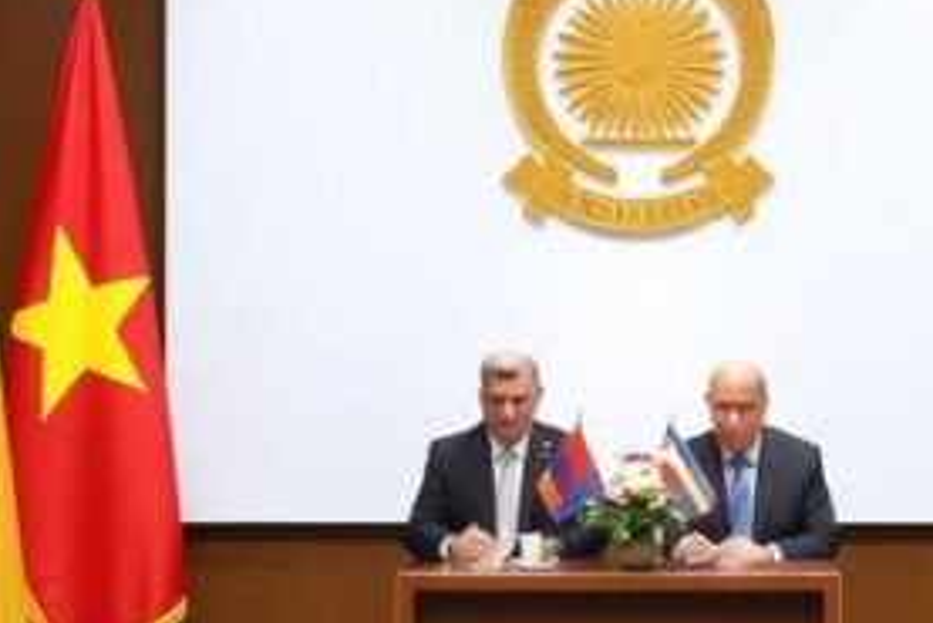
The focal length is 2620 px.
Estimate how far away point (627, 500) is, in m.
6.434
